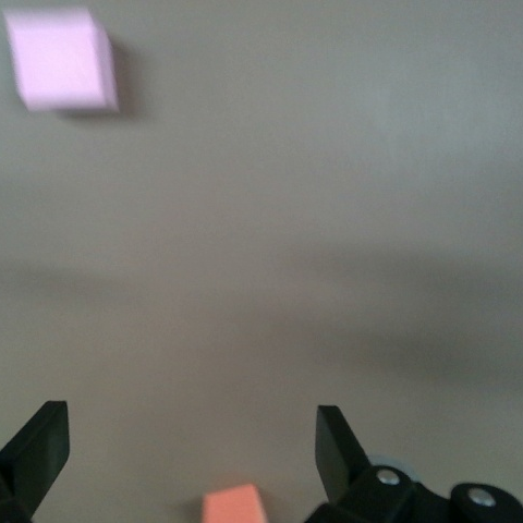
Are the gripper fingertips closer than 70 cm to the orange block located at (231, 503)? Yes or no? yes
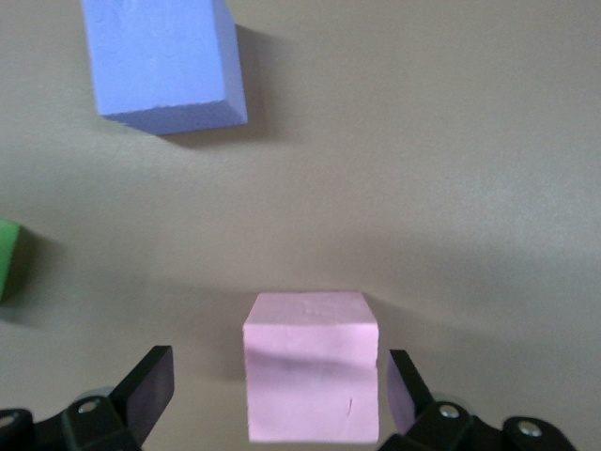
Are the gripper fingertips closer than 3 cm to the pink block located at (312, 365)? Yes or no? yes
